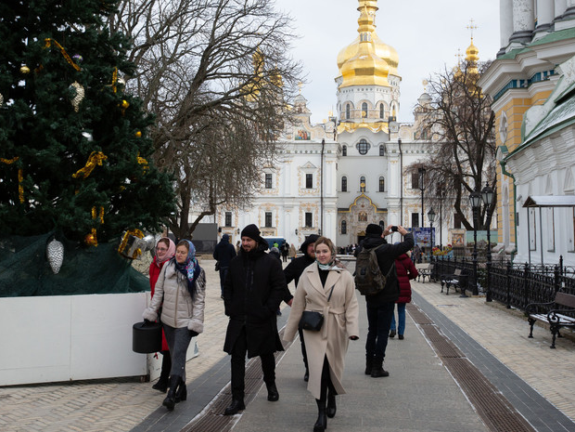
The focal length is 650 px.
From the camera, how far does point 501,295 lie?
16.9 m

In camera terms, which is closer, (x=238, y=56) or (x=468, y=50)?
(x=238, y=56)

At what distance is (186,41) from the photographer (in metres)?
22.2

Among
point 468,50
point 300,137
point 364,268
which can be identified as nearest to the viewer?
point 364,268

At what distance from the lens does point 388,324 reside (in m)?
7.79

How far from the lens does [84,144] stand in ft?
25.9

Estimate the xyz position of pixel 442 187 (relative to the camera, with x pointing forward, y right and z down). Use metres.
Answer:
(40.75, 9.78, -1.81)

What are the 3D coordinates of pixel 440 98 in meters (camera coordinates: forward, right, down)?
(40.13, 9.46, -7.30)

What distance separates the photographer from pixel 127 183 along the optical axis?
27.7 ft

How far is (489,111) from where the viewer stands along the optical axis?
3987 centimetres

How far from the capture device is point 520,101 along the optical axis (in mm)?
28251

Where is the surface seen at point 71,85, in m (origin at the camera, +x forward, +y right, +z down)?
(7.92, -2.60, -1.57)

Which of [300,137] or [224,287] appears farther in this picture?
[300,137]

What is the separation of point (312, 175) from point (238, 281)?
6842 centimetres

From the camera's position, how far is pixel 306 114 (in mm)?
78093

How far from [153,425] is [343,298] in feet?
6.72

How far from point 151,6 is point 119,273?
16154 mm

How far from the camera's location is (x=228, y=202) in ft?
85.1

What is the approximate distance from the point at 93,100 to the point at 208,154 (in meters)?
12.5

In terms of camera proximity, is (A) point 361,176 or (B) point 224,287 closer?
(B) point 224,287

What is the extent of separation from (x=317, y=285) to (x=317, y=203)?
222 ft

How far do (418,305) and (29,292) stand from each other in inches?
485

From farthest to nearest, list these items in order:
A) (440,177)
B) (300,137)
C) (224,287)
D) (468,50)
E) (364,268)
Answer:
(300,137), (468,50), (440,177), (364,268), (224,287)
